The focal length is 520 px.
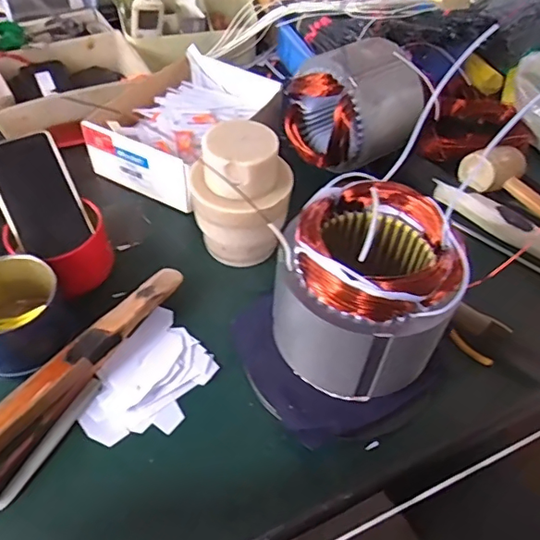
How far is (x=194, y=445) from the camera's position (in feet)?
1.577

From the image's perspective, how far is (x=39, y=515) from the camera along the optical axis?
0.429 meters

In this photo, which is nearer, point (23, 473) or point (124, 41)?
point (23, 473)

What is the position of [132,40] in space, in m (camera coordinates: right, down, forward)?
(-0.231, -0.387, 0.870)

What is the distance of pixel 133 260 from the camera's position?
2.082 ft

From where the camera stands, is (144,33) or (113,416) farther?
(144,33)

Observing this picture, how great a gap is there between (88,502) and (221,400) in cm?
14.4

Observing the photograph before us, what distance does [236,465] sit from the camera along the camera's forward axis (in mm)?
474

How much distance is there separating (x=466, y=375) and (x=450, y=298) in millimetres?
175

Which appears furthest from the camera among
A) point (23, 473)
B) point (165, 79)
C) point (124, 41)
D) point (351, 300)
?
point (124, 41)

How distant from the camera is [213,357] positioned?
53.7cm

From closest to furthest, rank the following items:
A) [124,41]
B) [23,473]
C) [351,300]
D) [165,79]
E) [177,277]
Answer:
[351,300] → [23,473] → [177,277] → [165,79] → [124,41]

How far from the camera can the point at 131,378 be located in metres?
0.511

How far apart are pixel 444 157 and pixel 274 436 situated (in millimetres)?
503

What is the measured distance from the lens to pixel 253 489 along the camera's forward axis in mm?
463

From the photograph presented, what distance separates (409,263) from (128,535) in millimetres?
337

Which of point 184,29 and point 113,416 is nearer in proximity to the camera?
point 113,416

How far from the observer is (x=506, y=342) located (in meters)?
0.553

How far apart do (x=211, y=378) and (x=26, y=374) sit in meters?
0.180

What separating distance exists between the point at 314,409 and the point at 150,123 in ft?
1.543

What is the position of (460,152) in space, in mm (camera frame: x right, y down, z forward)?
(281, -173, 760)

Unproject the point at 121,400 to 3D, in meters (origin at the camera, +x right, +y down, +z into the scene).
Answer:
(-0.142, 0.125, 0.493)

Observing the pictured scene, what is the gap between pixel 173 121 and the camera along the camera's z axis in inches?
28.92
